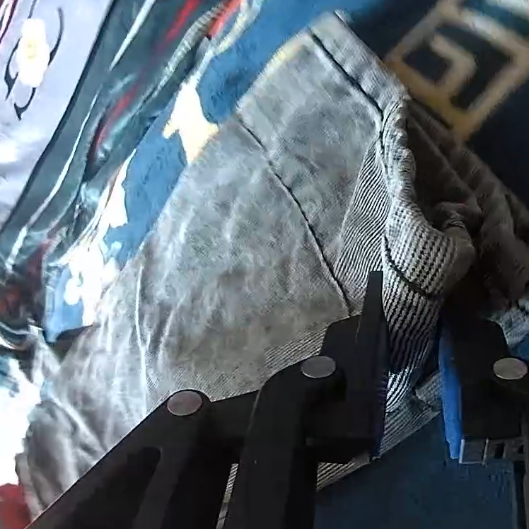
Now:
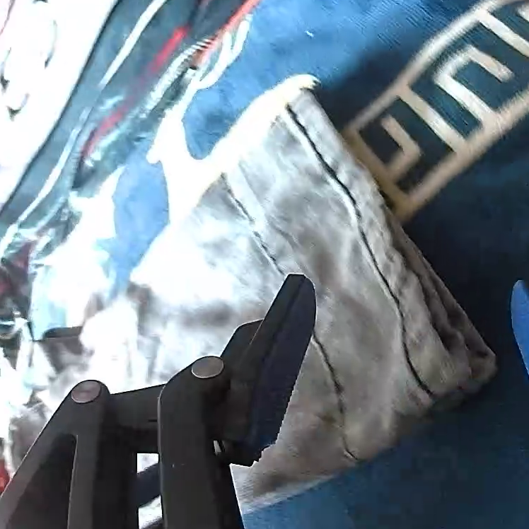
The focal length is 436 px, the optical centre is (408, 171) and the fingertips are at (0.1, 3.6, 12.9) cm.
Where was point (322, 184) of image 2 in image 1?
[343, 96]
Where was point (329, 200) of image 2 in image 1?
[352, 113]
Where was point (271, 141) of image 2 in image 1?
[287, 62]
